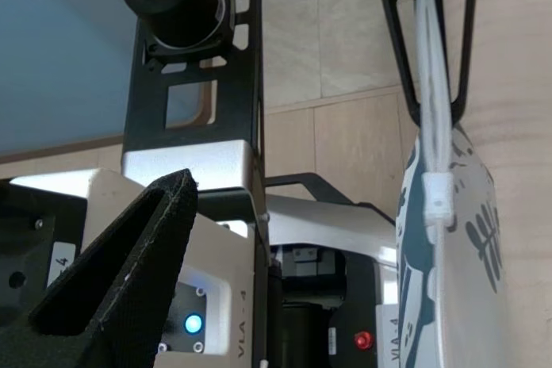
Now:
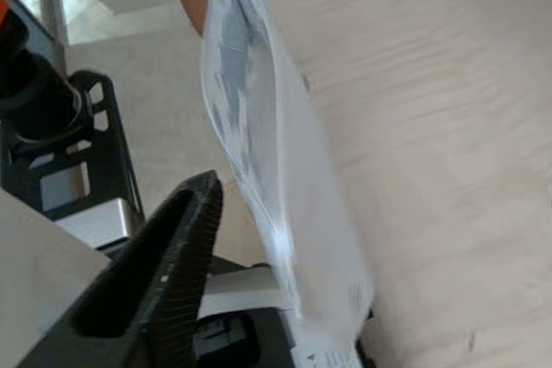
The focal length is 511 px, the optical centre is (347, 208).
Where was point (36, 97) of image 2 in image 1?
[176, 6]
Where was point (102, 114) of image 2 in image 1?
[244, 28]
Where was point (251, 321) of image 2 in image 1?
[343, 261]
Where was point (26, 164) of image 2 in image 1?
[158, 68]
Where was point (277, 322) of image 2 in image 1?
[370, 273]
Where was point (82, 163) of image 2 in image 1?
[213, 81]
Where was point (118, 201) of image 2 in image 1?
[239, 143]
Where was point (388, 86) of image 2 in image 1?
out of view
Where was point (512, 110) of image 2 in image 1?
out of view
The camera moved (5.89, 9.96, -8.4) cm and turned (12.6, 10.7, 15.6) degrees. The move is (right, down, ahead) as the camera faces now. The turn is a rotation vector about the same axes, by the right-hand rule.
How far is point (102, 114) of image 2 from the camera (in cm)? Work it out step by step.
In image 1: (244, 28)
Lens distortion: small
Corrected for the turn = (244, 28) rotated by (-12.6, -10.7, -15.6) degrees = (116, 186)
Shift in y = 186 - 114 = 72 px
Pixels from centre = 186 - 208 = -22 px
Depth = (focal length * move down - pixels from centre * move ahead) / shift = (511 * 9.96 - (-22) * (-8.4)) / 72 = (5089.56 - 184.8) / 72 = 4904.76 / 72 = 68.1 cm
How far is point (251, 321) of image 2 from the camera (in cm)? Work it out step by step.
In image 1: (343, 261)
Lens distortion: small
Corrected for the turn = (343, 261) rotated by (-12.6, -10.7, -15.6) degrees = (276, 393)
Shift in y = 393 - 321 = 72 px
Pixels from centre = 393 - 208 = 185 px
Depth = (focal length * move down - pixels from centre * move ahead) / shift = (511 * 9.96 - 185 * (-8.4)) / 72 = (5089.56 - (-1554)) / 72 = 6643.56 / 72 = 92.3 cm
